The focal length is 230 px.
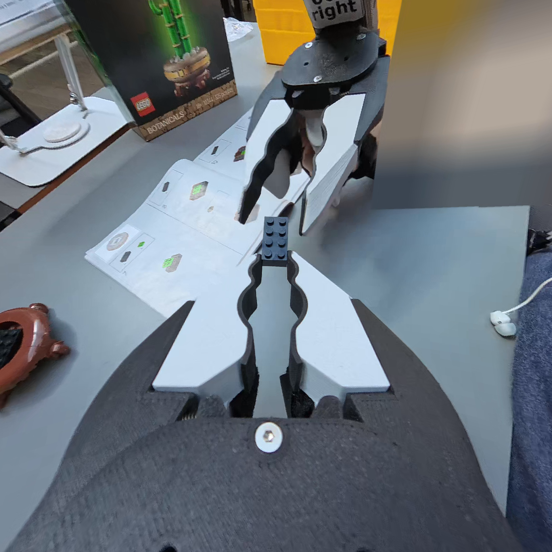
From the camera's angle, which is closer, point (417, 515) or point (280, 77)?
point (417, 515)

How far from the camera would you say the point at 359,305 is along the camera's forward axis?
9.2 centimetres

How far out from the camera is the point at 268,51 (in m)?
0.452

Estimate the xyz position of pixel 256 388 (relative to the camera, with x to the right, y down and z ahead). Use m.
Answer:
(-0.016, 0.094, 0.193)

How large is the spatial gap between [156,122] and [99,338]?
337 mm

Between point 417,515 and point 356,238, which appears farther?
point 356,238

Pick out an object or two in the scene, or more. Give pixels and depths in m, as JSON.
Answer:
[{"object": "grey table", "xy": [89, 313], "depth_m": 0.241}, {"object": "instruction booklet", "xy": [191, 239], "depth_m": 0.275}]

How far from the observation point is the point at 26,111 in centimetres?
90.3

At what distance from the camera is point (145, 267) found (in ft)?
0.859

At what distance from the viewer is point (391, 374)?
0.067 meters

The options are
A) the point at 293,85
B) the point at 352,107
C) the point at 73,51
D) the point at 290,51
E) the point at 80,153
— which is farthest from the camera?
the point at 73,51

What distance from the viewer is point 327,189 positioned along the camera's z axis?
0.147m

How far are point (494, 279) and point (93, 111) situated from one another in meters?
0.669

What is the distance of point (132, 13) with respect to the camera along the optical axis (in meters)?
0.278

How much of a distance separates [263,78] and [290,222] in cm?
36.5

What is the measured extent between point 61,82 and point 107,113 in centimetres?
322.1

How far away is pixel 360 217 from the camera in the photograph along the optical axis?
0.269 meters

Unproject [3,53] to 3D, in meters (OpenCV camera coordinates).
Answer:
(-0.312, -0.254, 0.265)
